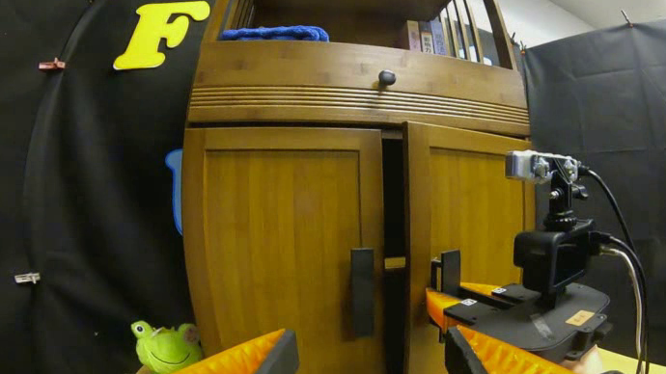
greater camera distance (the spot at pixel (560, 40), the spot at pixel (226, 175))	the spot at pixel (560, 40)
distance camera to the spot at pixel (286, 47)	43.4 cm
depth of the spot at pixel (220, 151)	40.6 cm
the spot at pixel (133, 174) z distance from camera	76.9 cm
